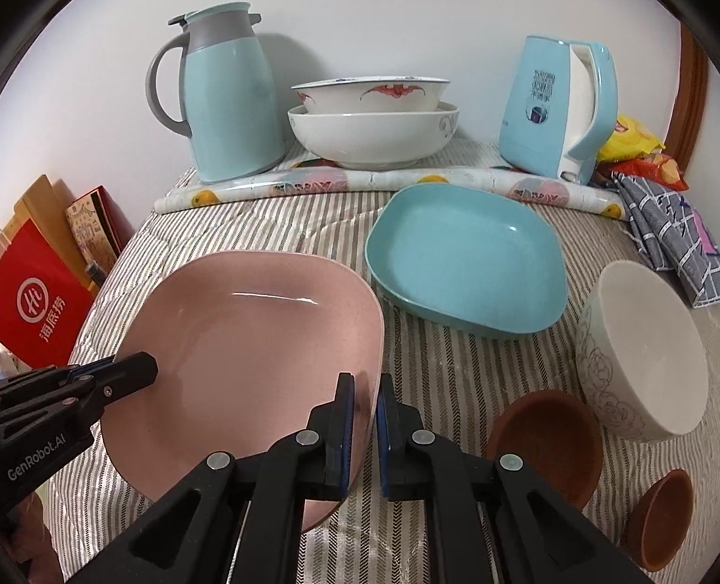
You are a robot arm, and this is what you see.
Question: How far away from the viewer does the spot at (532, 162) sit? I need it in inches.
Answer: approximately 11.3 in

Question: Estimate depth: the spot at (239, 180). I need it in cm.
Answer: approximately 27.4 cm

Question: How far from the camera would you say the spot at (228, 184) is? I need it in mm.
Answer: approximately 274 mm

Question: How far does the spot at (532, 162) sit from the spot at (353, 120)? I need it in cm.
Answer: approximately 23.3 cm

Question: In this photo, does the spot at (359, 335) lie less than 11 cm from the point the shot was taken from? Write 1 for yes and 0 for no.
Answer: 0

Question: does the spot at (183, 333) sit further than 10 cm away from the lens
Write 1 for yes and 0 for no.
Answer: 1

